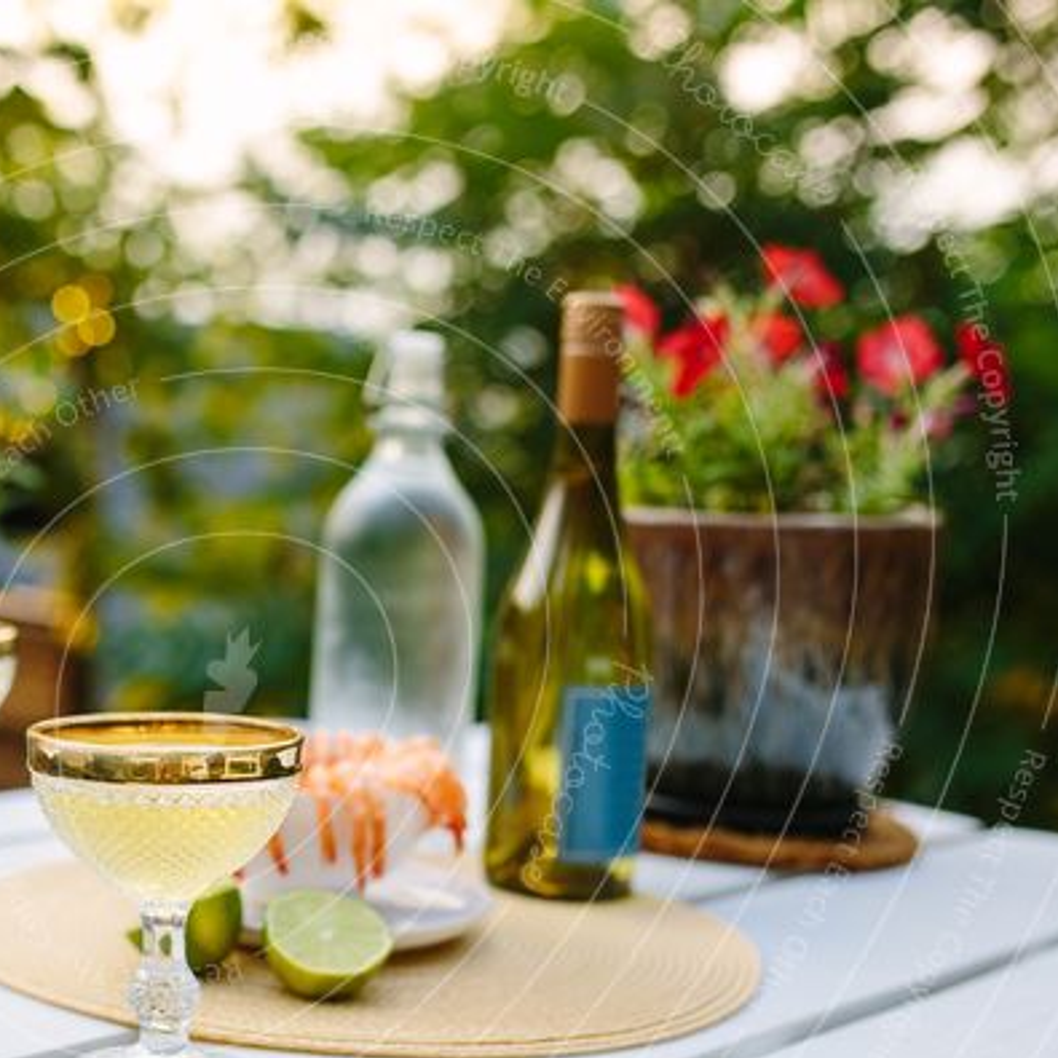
in the picture how much farther away pixel (673, 606) is than the woven straw placemat @ (416, 997)
(Unit: m) Pixel (673, 606) sits 0.26 m further back.
I'd like the distance from the camera to the green wine bottle @ (571, 652). (Unit: m) It's 1.49 m away.
hey which is further back, the terracotta flower pot or the champagne coupe glass @ (164, 863) Probably the terracotta flower pot.
